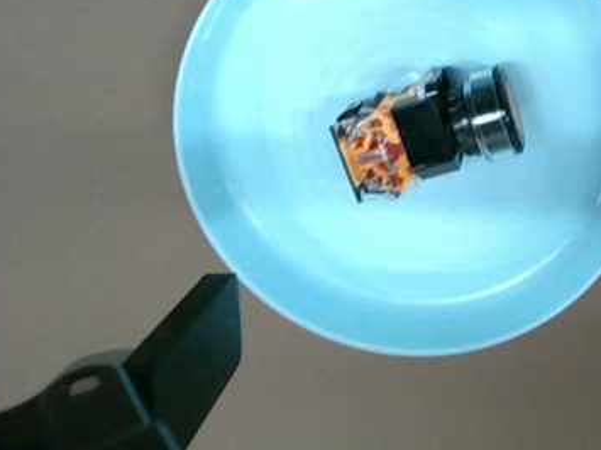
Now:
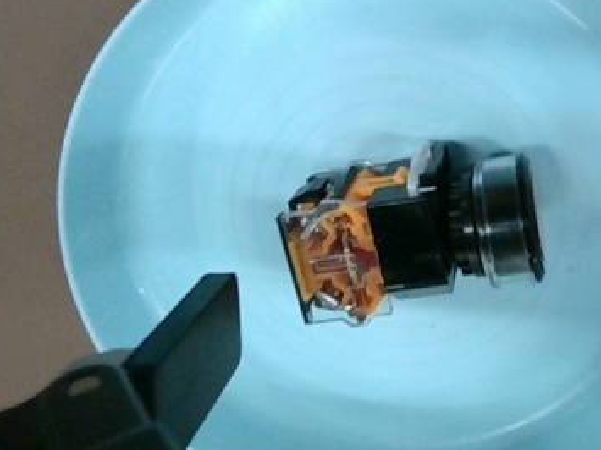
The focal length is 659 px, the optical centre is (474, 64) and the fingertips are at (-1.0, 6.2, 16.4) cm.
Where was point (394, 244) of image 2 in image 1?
[414, 135]
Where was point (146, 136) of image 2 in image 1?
[229, 89]
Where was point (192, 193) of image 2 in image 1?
[265, 127]
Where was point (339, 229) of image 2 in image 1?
[374, 131]
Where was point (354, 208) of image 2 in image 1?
[382, 113]
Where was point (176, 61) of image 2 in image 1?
[244, 30]
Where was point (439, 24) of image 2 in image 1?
out of view
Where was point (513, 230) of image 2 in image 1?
[495, 118]
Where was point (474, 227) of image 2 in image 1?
[468, 119]
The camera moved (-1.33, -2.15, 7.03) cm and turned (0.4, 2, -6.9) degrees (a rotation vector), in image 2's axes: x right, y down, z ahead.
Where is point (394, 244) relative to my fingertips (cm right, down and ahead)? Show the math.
Same point in image 1: (414, 135)
Lens distortion: small
Corrected for the turn = (414, 135) rotated by (-0.4, -2, 6.9) degrees = (382, 131)
Disparity in y = 131 - 244 = -113 px
Pixels from centre = 131 - 64 = 67 px
Depth = (focal length * move down - pixels from centre * move ahead) / disparity = (659 * (-2.15) - 67 * 7.03) / (-113) = (-1416.85 - 471.01) / (-113) = -1887.86 / (-113) = 16.7 cm
Right of the camera = (x - centre x) * depth / focal length = (394 - 474) * 16.7 / 659 = -2.0 cm
Down from the camera = (y - centre y) * depth / focal length = (244 - 64) * 16.7 / 659 = 4.6 cm
From the fingertips = (right, down, depth) - fingertips = (-2.0, 4.6, 16.7) - (-1.0, 6.2, 16.4) = (-1.0, -1.6, 0.3) cm
Would closing now pinch that exact spot? maybe
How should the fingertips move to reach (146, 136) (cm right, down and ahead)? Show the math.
Same point in image 1: (229, 89)
Lens distortion: small
Corrected for the turn = (229, 89) rotated by (-0.4, -2, 6.9) degrees = (201, 63)
Disparity in y = 63 - 136 = -73 px
Pixels from centre = 63 - 64 = -1 px
Depth = (focal length * move down - pixels from centre * move ahead) / disparity = (659 * (-2.15) - (-1) * 7.03) / (-73) = (-1416.85 - (-7.03)) / (-73) = -1409.82 / (-73) = 19.3 cm
Right of the camera = (x - centre x) * depth / focal length = (146 - 474) * 19.3 / 659 = -9.6 cm
Down from the camera = (y - centre y) * depth / focal length = (136 - 64) * 19.3 / 659 = 2.1 cm
From the fingertips = (right, down, depth) - fingertips = (-9.6, 2.1, 19.3) - (-1.0, 6.2, 16.4) = (-8.6, -4.1, 2.9) cm
Would closing now pinch that exact spot? no
